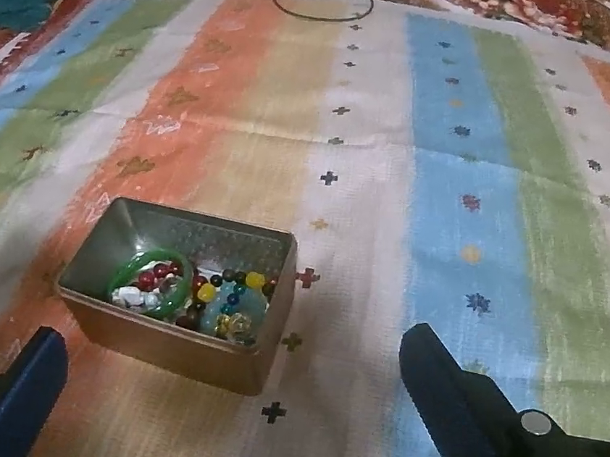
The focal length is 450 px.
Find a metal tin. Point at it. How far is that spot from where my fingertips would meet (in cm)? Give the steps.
Where the fingertips would meet: pixel (244, 338), depth ≈ 12.9 cm
Metal tin: pixel (131, 227), depth ≈ 34.6 cm
Forward = object depth - fingertip depth = 34.6 - 12.9 = 21.7 cm
Right of the fingertips ≈ -8.7 cm
Down from the fingertips ≈ -2.8 cm
Straight-line distance = sqrt(forward^2 + right^2 + down^2) = sqrt(21.7^2 + (-8.7)^2 + (-2.8)^2) = 23.5 cm
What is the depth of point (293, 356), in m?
0.30
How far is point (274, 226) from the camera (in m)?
0.39
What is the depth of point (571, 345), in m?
0.27
